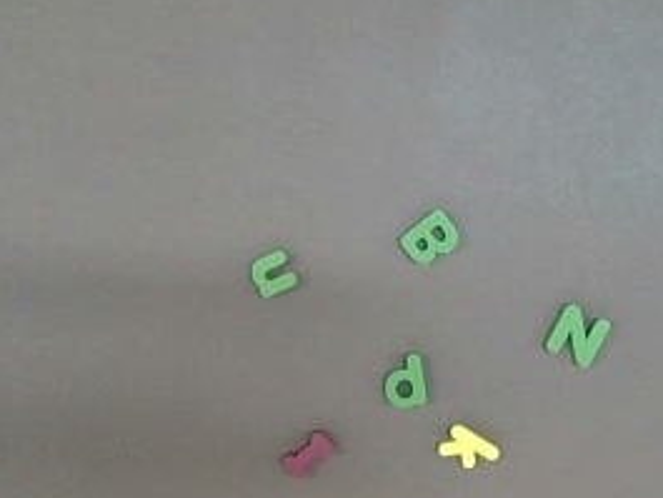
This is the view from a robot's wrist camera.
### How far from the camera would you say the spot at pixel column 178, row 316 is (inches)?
23.0 inches

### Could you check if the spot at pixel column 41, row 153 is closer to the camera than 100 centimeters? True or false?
true

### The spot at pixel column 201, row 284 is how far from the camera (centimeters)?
58.2 centimeters

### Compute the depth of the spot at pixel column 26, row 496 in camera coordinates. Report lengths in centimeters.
59.9 centimeters

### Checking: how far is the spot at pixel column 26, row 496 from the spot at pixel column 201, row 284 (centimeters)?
17.8 centimeters

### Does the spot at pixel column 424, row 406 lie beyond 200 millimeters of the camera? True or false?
true

